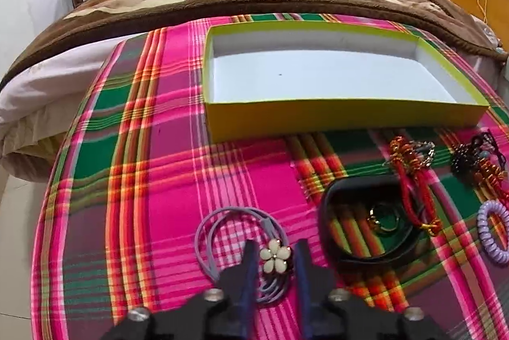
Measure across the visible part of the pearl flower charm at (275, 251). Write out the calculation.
Physical size ≈ 1.7 cm
Edge pixels: (275, 239), (275, 272)
Apparent size = 272 - 239 = 33 px
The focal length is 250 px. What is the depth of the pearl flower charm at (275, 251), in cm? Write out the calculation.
Distance = focal length × physical size / apparent size = 250 × 1.7 / 33 = 12.9 cm
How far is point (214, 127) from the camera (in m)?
0.155
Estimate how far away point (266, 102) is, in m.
0.144
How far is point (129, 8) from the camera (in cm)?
49.9
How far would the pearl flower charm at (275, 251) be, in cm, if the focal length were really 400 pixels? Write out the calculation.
Distance = focal length × physical size / apparent size = 400 × 1.7 / 33 = 20.6 cm
